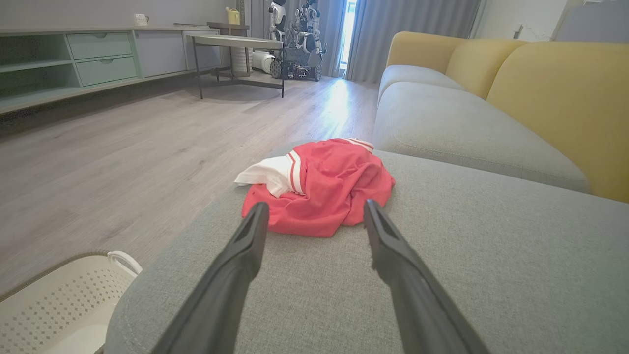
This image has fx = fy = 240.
Q: Compared with the spot at pixel 152,185, is the spot at pixel 76,79 farther from the camera? (Y/N)
A: Y
Q: distance from camera to the spot at pixel 201,162?
A: approximately 44.6 in
Q: distance the spot at pixel 204,77 and the spot at pixel 201,162
A: approximately 79.6 in
Q: Tell me how far into the scene the spot at pixel 103,221 sits, measured from the camera.
A: approximately 30.4 in
Q: What distance is the spot at pixel 451,250 from the camera at?
A: approximately 10.6 in
Q: Please report the distance between the lens and the spot at pixel 204,77.
A: approximately 104.7 in
